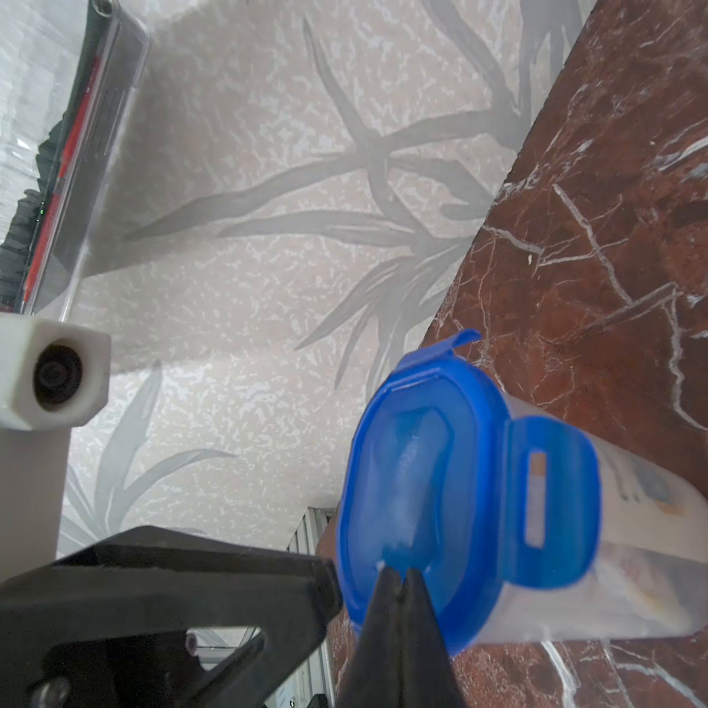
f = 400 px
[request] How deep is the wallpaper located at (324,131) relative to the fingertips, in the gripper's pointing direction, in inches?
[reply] 15.3 in
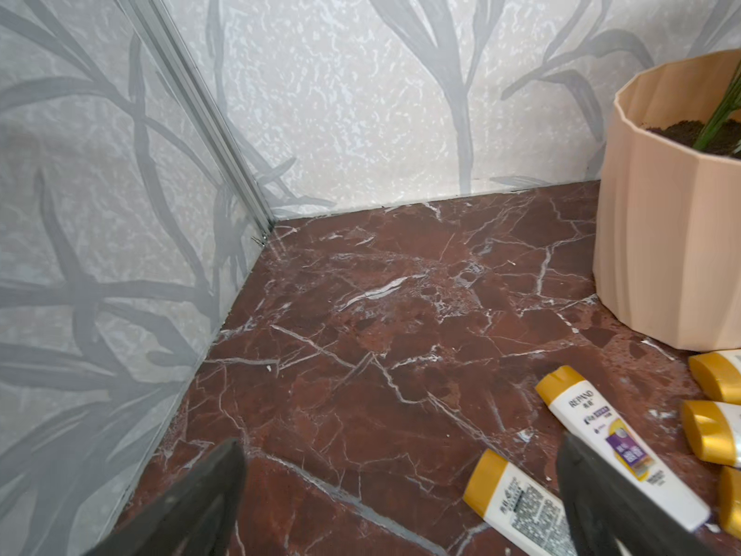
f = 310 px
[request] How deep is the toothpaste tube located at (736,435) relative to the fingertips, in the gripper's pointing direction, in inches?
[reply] 3.5 in
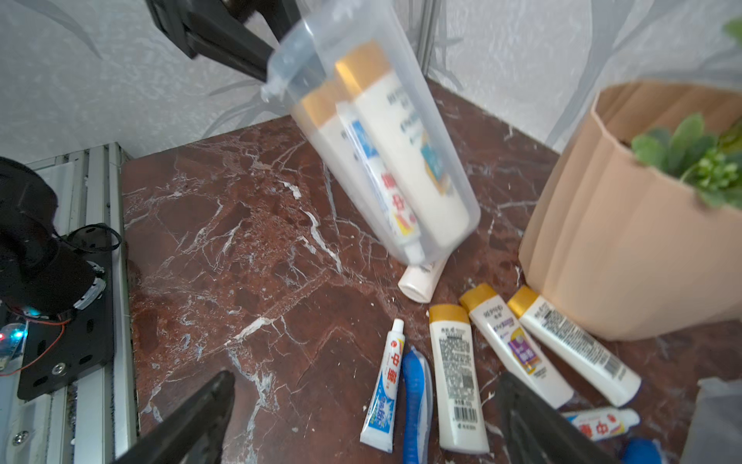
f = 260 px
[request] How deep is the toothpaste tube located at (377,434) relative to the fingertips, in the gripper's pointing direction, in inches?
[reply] 2.7 in
